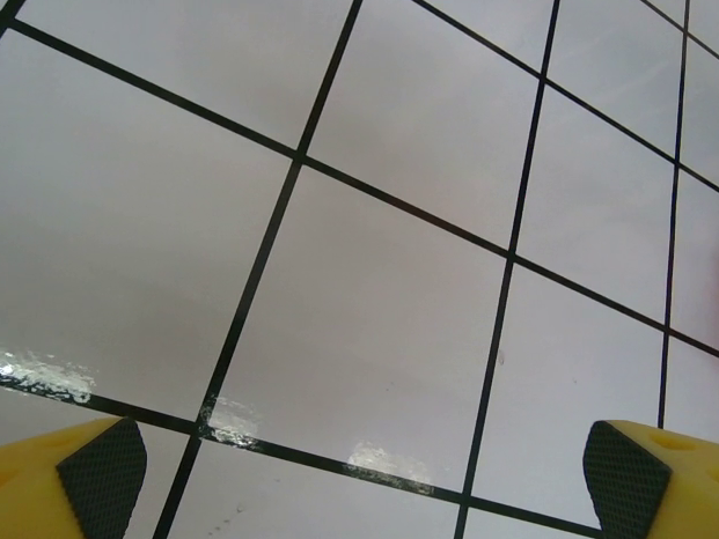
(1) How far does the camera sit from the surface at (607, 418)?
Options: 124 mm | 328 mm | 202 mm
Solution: 202 mm
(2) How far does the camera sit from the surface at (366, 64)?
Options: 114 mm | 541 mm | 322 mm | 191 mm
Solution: 191 mm
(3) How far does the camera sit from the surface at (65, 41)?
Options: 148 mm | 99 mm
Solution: 148 mm
